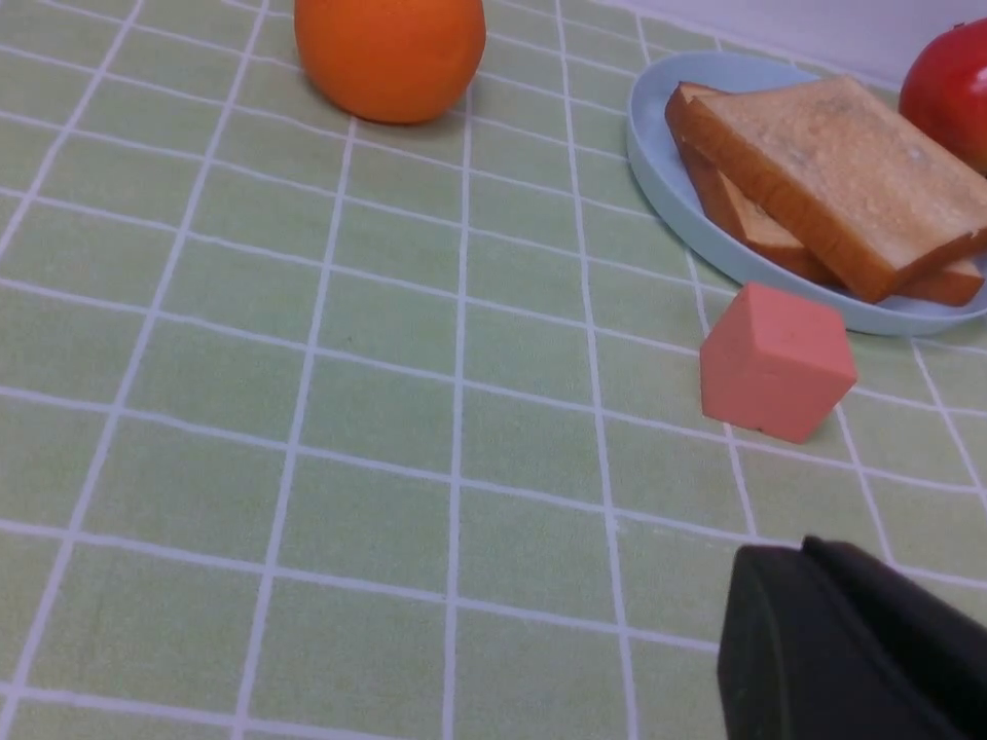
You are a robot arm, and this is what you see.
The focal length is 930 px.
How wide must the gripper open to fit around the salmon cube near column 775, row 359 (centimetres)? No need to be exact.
It measures about 5 cm.
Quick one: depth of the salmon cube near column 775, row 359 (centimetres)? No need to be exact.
Looks like 29 cm.
